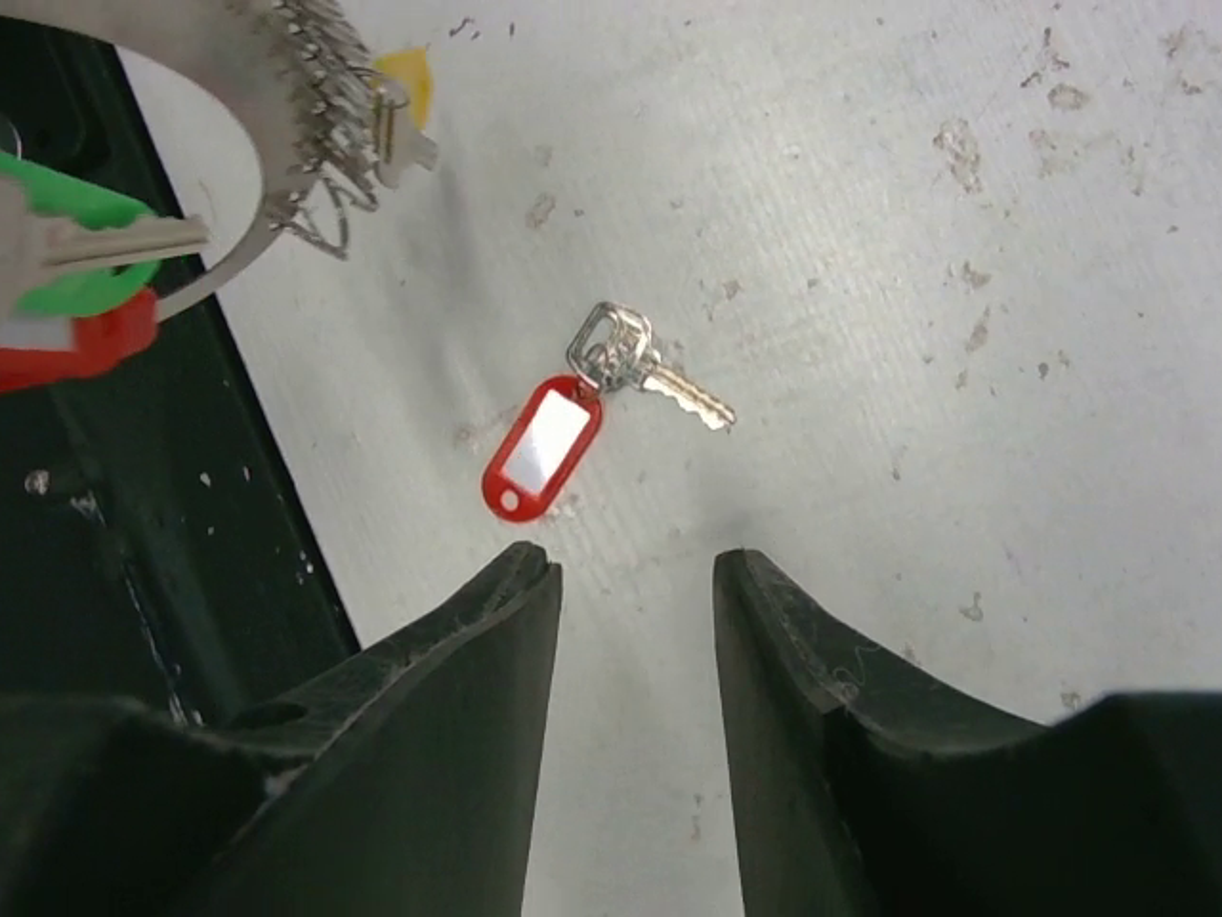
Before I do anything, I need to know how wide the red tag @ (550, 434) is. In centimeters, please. Around 2.2cm.
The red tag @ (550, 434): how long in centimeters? Around 4.9cm.
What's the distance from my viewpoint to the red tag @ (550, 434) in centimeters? Around 25.1cm.
